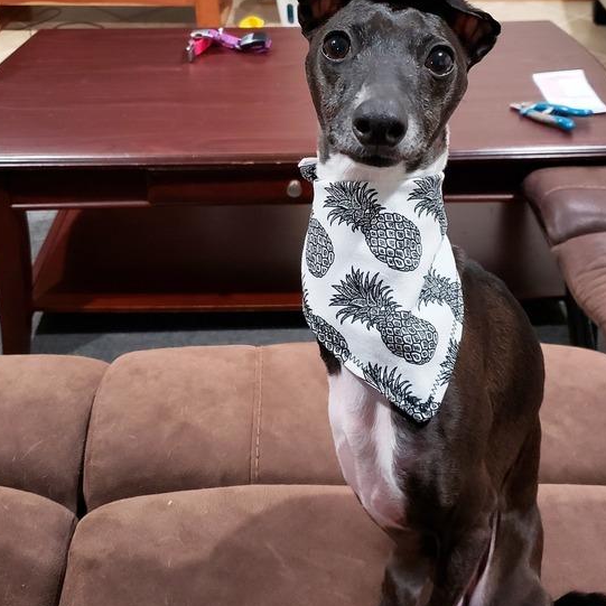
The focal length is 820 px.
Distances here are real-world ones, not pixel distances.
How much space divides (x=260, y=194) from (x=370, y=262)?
1078 millimetres

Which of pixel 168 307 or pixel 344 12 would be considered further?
pixel 168 307

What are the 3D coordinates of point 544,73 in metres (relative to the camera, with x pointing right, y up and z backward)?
(0.63, 0.60, -2.14)

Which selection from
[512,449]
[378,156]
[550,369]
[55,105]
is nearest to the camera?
[378,156]

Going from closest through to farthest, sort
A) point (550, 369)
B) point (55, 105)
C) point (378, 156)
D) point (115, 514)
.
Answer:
1. point (378, 156)
2. point (115, 514)
3. point (550, 369)
4. point (55, 105)

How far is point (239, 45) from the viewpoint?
7.44 feet

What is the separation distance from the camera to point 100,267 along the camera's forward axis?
215 cm

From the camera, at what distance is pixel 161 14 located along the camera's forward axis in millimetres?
4101

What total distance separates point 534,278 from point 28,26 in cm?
296

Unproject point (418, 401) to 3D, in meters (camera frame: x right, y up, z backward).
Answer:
(0.11, -0.09, -0.78)

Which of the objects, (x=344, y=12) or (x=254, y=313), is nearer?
(x=344, y=12)

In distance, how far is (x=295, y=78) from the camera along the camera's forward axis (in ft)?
6.94

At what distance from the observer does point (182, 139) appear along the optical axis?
5.95ft

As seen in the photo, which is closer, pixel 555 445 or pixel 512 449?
pixel 512 449

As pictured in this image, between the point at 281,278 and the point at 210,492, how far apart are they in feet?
3.33

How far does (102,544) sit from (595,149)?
134cm

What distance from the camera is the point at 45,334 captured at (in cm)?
211

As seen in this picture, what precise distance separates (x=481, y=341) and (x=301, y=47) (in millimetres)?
1625

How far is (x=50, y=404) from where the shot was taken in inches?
50.1

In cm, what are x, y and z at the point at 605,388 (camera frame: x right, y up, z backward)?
(48, -13, -128)

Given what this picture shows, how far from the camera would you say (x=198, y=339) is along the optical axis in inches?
82.4

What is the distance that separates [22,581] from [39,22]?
3571 mm

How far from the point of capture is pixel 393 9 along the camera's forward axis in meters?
0.78
